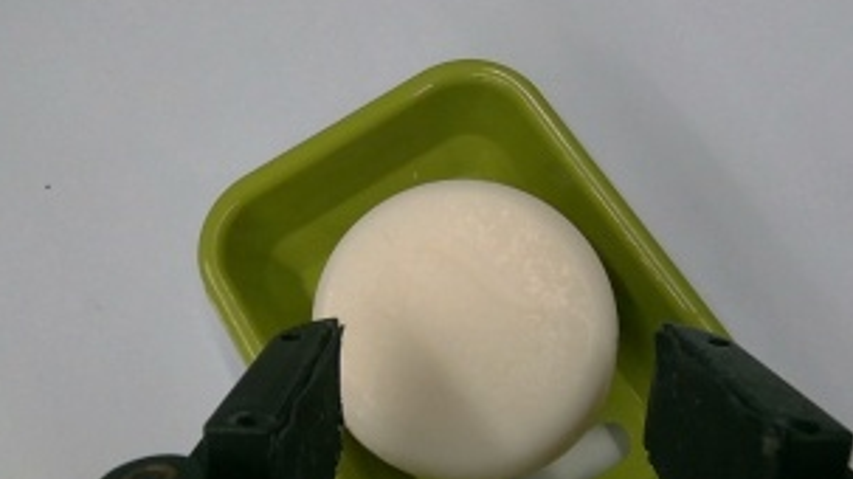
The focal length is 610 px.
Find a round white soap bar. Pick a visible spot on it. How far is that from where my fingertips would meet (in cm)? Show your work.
Where the fingertips would meet: pixel (483, 353), depth ≈ 11.2 cm
Round white soap bar: pixel (463, 288), depth ≈ 12.3 cm
Ahead = object depth − fingertip depth = 12.3 − 11.2 = 1.1 cm
Right of the fingertips ≈ -0.3 cm
Down from the fingertips ≈ -1.2 cm
Distance = √(ahead² + right² + down²) = √(1.1² + (-0.3)² + (-1.2)²) = 1.7 cm
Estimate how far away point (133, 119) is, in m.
0.197
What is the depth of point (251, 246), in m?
0.152
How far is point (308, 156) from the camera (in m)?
0.147
